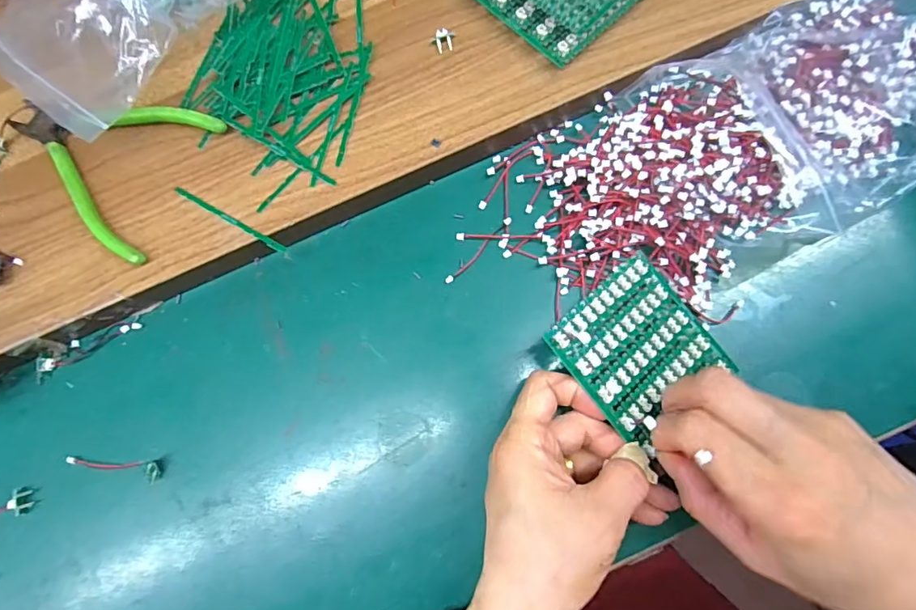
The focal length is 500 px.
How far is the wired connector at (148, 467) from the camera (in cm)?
31.3
